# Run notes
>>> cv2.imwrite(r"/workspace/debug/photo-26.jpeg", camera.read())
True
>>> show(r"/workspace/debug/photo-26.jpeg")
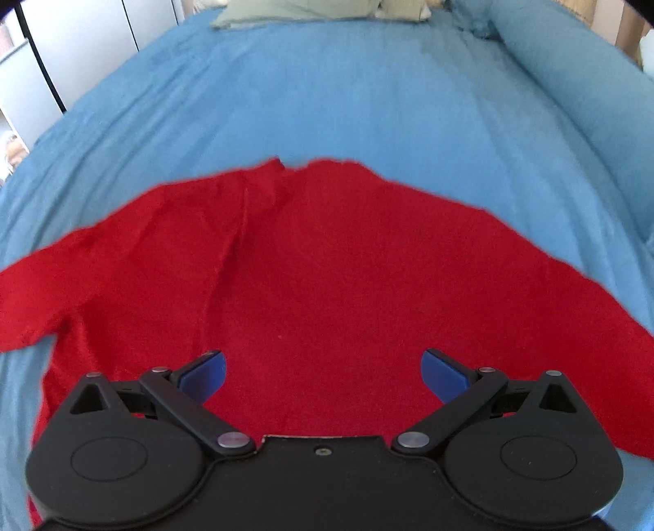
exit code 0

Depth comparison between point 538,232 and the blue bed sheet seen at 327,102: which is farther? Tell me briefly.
The blue bed sheet seen at 327,102 is more distant.

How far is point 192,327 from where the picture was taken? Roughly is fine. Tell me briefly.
I'd estimate 20 cm.

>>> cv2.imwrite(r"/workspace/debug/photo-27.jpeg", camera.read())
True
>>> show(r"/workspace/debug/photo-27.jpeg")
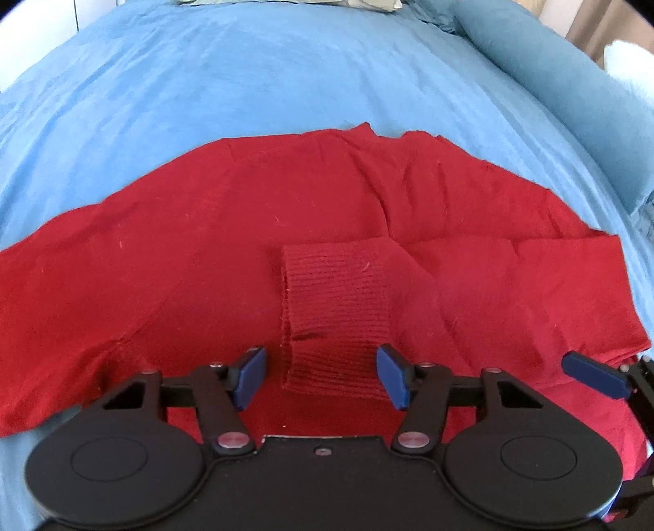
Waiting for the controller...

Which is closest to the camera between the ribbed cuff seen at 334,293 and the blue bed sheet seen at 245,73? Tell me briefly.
It looks like the ribbed cuff is nearer.

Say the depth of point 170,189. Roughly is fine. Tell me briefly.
Looks like 18 cm.

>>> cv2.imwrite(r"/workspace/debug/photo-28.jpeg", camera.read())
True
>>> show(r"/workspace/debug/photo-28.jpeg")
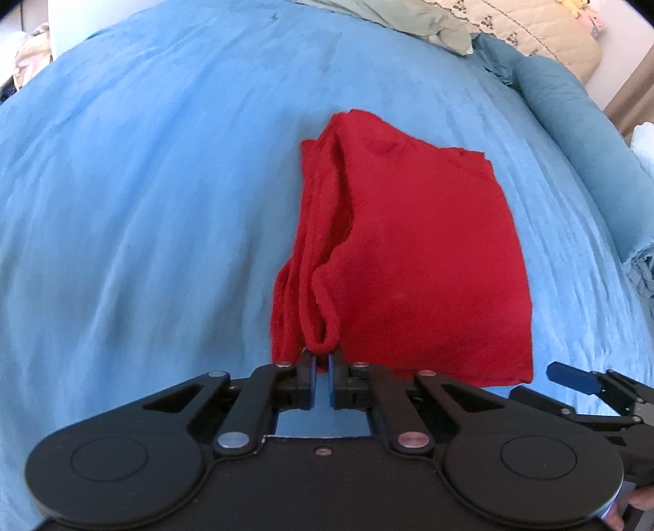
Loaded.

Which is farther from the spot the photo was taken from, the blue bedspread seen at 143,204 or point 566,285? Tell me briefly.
Probably point 566,285.

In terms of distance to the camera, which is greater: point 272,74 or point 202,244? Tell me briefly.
Point 272,74 is the more distant one.

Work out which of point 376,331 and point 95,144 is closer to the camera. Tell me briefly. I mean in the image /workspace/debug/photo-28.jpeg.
Point 376,331 is nearer the lens.

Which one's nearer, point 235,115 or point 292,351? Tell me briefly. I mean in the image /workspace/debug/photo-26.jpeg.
Going with point 292,351.

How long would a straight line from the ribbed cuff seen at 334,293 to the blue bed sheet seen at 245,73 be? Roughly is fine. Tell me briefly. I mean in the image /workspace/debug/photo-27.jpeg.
I'd say 31 cm.

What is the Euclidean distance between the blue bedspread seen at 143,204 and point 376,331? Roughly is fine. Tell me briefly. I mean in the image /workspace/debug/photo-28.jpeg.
Roughly 18 cm in a straight line.

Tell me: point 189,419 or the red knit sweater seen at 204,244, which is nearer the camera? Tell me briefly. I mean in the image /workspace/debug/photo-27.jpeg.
point 189,419

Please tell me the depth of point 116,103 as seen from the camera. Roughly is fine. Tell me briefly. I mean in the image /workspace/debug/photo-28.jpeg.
Its depth is about 22 cm.

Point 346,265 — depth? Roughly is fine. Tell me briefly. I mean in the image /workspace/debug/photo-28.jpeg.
Close to 16 cm.

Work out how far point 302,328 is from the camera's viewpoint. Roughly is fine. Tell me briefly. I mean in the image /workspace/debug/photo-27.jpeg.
About 16 cm from the camera.

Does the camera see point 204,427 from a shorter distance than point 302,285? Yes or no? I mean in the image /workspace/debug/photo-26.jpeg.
Yes

